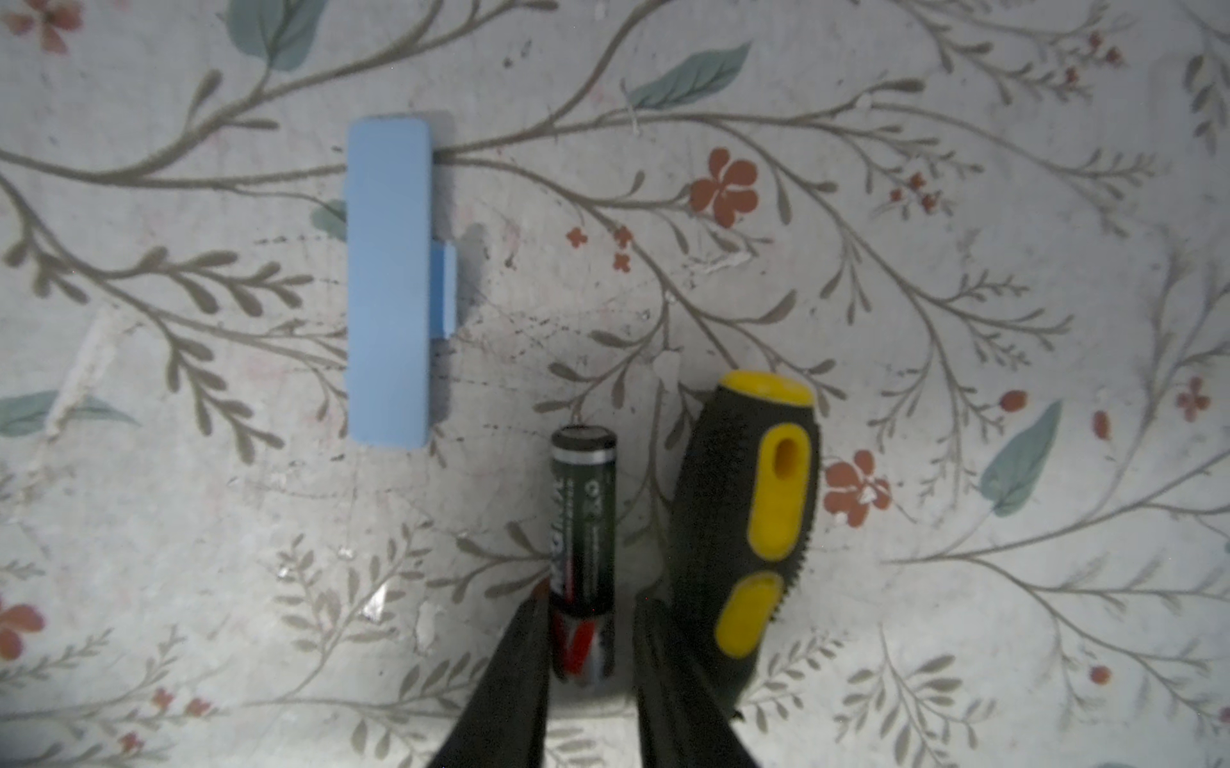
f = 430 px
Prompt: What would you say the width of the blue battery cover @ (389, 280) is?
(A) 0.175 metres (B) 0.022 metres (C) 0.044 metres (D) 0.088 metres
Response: (B)

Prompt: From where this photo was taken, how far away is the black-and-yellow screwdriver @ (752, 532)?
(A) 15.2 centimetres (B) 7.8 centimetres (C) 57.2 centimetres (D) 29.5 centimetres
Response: (B)

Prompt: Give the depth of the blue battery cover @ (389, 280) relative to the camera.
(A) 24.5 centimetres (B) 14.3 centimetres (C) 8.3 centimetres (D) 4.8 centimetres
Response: (C)

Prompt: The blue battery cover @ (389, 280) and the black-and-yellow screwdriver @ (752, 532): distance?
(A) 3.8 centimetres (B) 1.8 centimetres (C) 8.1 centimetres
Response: (C)

